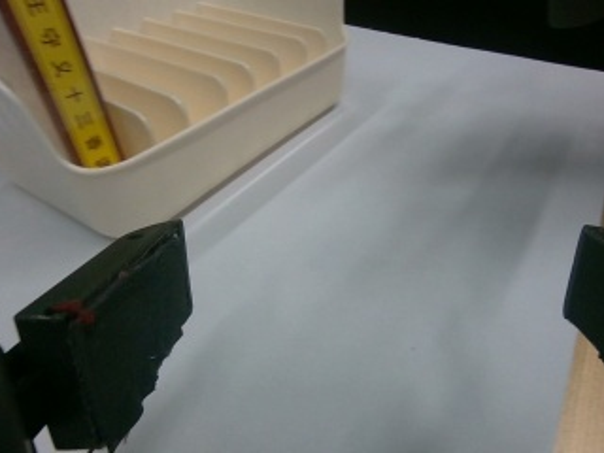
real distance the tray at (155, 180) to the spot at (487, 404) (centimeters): 17.7
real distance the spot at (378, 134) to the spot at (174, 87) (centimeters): 14.2
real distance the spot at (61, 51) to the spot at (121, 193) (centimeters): 6.2
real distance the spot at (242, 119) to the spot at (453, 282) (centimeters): 14.6
